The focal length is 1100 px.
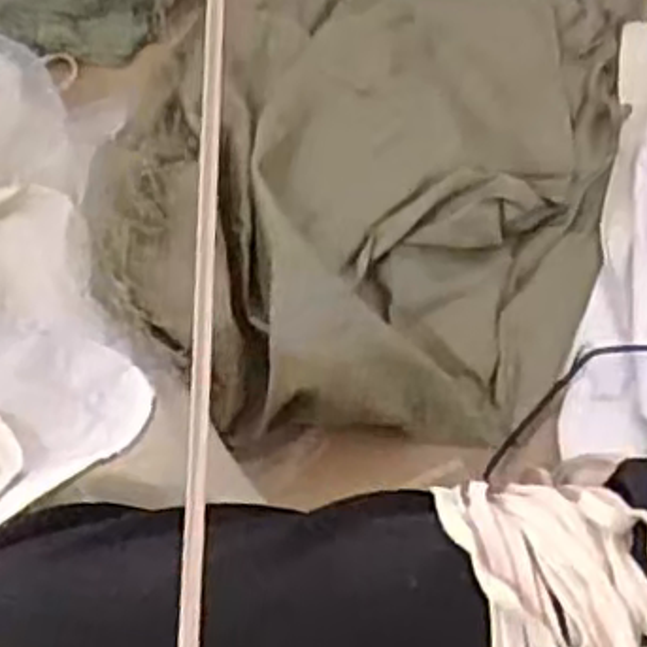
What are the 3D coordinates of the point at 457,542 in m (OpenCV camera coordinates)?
(0.051, 0.085, 0.433)

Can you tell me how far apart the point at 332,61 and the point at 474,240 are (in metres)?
0.25

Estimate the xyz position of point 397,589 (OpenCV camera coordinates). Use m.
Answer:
(0.028, 0.102, 0.427)

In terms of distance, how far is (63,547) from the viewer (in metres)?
0.43

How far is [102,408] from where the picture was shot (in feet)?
1.94

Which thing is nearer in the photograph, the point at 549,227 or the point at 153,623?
the point at 153,623

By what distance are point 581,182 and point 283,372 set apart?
36.0 centimetres

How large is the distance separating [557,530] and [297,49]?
72.6 cm

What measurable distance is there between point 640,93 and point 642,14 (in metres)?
0.15

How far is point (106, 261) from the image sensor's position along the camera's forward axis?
2.757 feet

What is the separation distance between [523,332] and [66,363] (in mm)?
473

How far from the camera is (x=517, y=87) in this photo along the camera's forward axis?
105.7 centimetres

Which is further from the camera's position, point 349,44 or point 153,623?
point 349,44

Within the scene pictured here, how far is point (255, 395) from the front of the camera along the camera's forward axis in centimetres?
85.8

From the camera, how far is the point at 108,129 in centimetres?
104.4

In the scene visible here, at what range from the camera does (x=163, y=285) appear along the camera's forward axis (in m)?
0.83

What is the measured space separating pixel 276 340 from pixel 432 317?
163 mm

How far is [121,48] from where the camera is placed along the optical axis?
1109mm

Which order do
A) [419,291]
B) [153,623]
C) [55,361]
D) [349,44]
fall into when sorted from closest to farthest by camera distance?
1. [153,623]
2. [55,361]
3. [419,291]
4. [349,44]

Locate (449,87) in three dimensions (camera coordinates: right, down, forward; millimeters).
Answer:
(119, -223, 1049)

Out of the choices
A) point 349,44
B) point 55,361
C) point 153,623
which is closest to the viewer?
point 153,623

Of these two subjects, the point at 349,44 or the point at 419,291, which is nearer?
the point at 419,291

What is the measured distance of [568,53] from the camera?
3.503 feet
